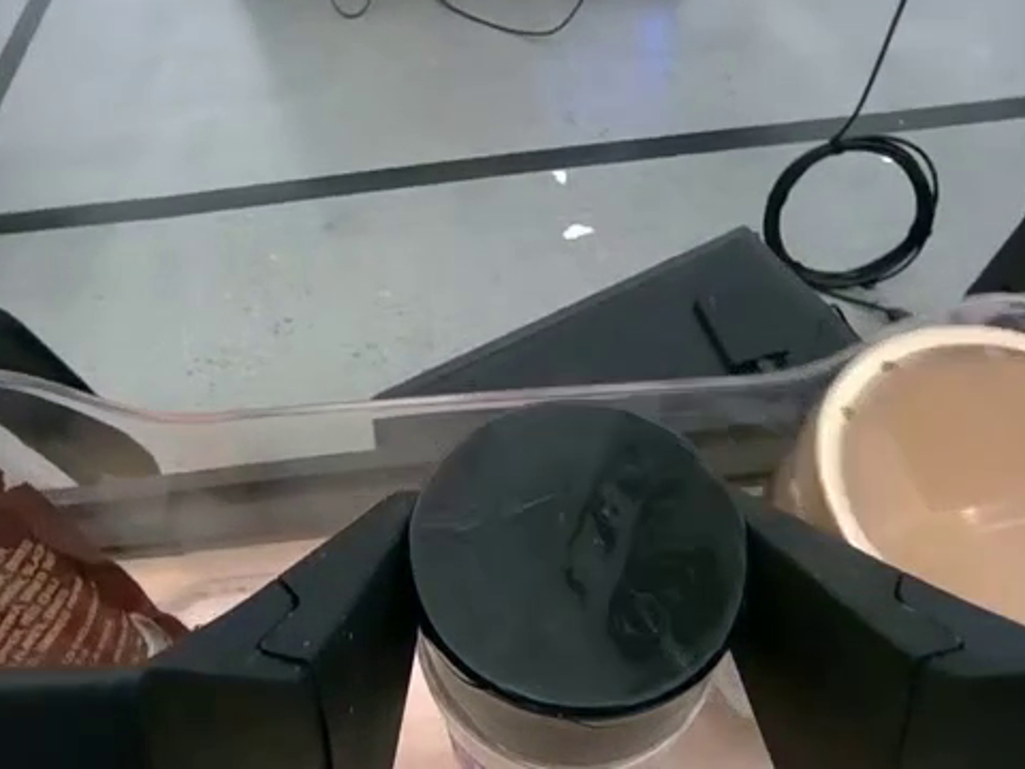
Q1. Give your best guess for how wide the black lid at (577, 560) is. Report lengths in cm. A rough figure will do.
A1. 4 centimeters

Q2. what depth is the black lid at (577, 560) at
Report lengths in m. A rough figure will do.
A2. 0.09 meters

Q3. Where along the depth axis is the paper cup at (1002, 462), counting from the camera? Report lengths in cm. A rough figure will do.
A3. 10 centimeters

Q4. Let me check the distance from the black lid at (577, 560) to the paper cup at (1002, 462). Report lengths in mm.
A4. 65 millimeters

